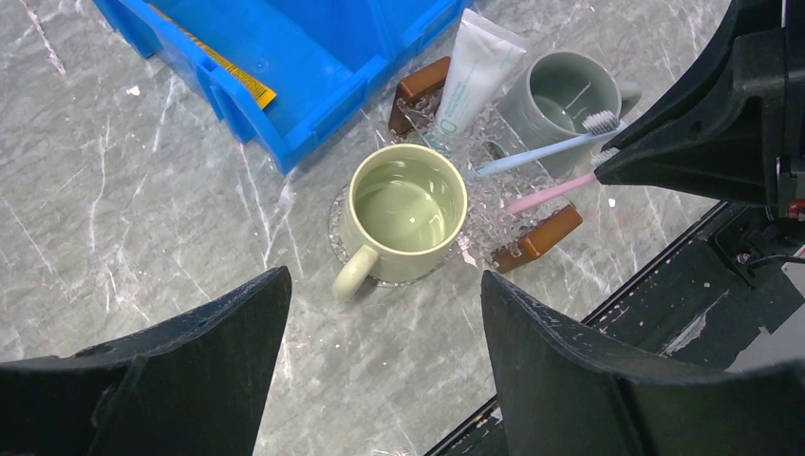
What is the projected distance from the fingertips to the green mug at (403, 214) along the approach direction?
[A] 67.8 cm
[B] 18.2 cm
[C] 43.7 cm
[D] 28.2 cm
[B]
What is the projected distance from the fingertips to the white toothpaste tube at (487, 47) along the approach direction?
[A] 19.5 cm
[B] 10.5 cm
[A]
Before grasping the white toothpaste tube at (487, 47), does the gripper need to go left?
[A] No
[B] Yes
[A]
